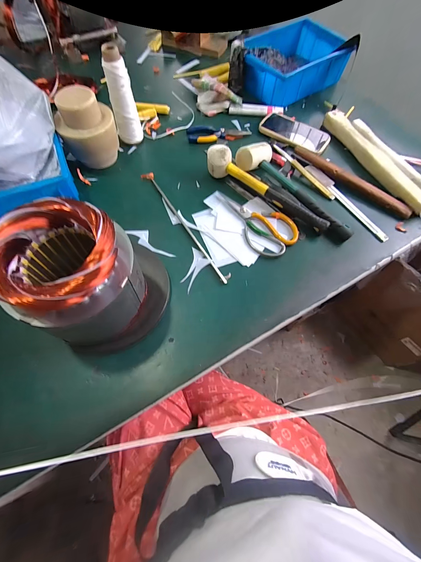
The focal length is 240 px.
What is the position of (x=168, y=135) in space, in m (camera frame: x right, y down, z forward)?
(-0.104, -0.359, 0.601)

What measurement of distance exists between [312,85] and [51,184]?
714 mm

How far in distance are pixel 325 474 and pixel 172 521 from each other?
11.03 inches

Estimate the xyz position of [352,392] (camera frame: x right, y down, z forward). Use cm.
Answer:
(62.4, 49.1, 106.7)

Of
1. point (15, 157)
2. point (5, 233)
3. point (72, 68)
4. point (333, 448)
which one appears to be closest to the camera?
point (5, 233)

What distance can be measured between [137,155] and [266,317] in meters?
0.474

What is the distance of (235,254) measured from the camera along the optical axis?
455mm

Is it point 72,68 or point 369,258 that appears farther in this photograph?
point 72,68

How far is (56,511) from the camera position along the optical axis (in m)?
0.854

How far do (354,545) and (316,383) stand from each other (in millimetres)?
1008

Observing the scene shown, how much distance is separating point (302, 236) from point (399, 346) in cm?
88.0

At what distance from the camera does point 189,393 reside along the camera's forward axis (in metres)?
0.528

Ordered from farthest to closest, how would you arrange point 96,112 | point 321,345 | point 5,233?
1. point 321,345
2. point 96,112
3. point 5,233

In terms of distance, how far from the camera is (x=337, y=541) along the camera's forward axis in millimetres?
188

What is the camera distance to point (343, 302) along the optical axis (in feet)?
3.639

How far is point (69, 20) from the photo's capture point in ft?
2.313

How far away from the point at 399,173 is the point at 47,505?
4.762ft

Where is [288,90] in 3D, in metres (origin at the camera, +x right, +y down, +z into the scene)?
(0.202, -0.492, 0.627)

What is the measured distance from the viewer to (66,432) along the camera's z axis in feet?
1.092

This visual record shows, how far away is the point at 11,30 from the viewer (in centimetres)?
68.6

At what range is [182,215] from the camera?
1.612ft

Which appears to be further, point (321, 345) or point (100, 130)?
point (321, 345)
